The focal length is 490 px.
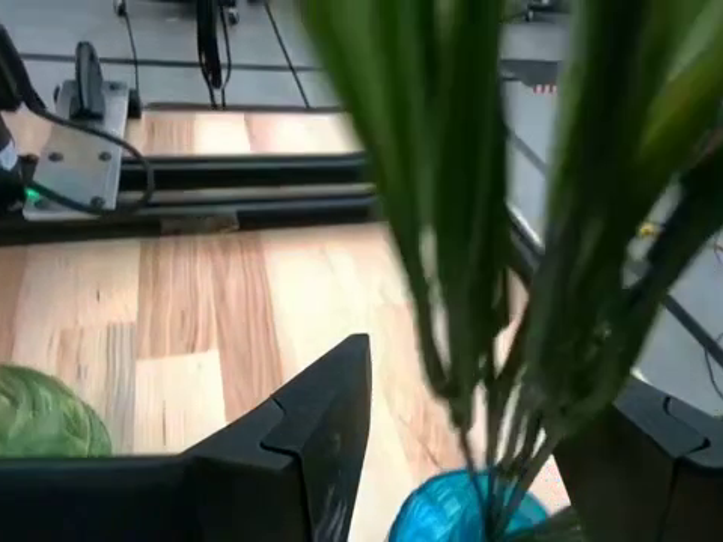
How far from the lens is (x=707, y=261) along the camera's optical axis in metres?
1.896

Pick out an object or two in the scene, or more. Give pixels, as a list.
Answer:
- stems (475, 226)

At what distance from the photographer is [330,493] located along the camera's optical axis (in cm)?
7.1

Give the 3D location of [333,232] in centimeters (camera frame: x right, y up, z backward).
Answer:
(-2.1, 3.0, -38.8)

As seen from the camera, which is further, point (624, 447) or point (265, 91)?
point (265, 91)

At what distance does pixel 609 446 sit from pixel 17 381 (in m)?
0.180

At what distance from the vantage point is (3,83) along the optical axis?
0.281 metres

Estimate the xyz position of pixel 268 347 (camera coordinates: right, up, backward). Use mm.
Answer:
(-55, -46, -302)

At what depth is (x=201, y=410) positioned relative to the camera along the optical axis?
267mm

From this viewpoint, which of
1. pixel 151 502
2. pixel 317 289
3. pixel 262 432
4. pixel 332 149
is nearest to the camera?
pixel 151 502

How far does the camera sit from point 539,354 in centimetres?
6.6

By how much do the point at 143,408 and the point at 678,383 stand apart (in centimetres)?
160.6

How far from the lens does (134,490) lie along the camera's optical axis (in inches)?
1.42

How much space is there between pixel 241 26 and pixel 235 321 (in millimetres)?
3010

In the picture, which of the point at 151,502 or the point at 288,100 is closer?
the point at 151,502

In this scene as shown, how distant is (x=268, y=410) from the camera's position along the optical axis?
7.0 centimetres

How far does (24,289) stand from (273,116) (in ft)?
0.906

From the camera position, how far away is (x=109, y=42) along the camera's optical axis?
2534 millimetres
